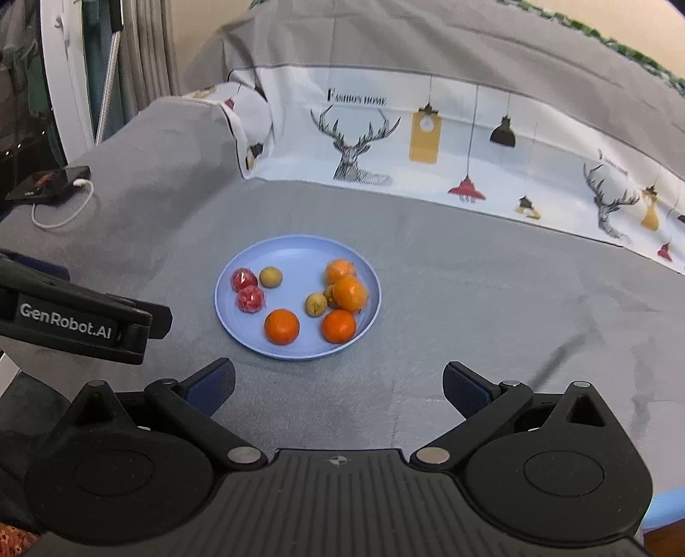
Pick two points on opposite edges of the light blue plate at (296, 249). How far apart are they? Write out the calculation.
True span: about 20.3 cm
Edges: (214, 297), (382, 297)
Apparent span = 382 - 214 = 168 px
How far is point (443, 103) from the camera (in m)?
0.573
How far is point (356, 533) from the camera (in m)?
0.038
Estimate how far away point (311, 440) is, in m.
0.280
